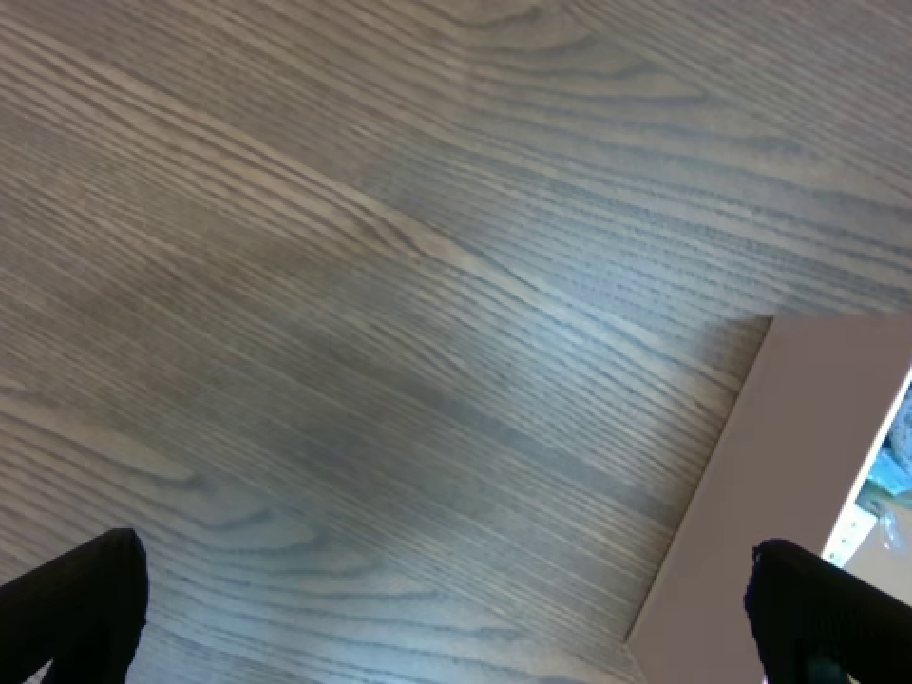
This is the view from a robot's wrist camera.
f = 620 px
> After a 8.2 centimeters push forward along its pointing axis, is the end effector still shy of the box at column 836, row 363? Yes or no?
Yes.
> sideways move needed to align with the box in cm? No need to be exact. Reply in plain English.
The lateral move that lines the hand up with the box is 15 centimeters to the right.
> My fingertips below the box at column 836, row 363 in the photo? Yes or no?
Yes.
